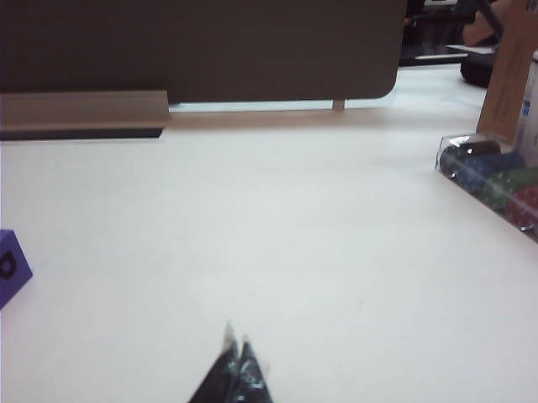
distance from fingertips to the purple block? Tell me briefly.

Distance from the fingertips to the purple block: 12.0 inches.

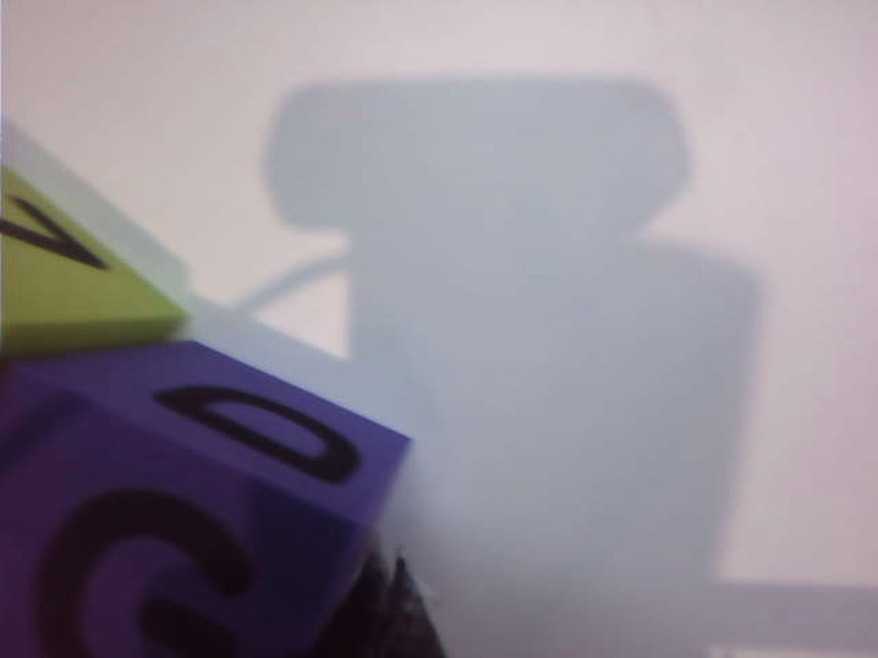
distance from fingertips to the purple block? Tell me briefly.

Distance from the fingertips to the purple block: 1.2 inches.

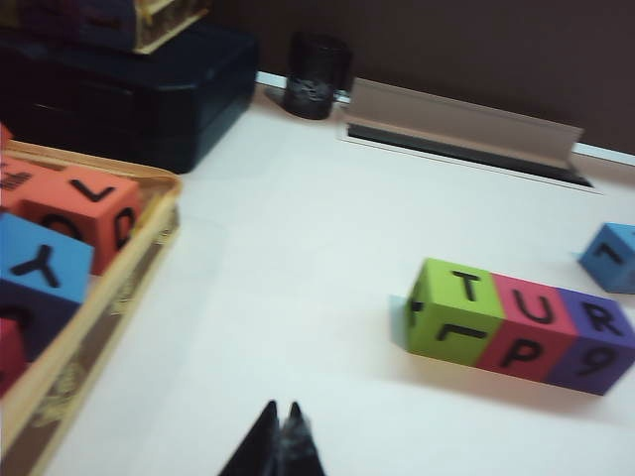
distance from fingertips to the purple block @ x=600, y=354? Tell me briefly.

Distance from the fingertips to the purple block @ x=600, y=354: 11.4 inches.

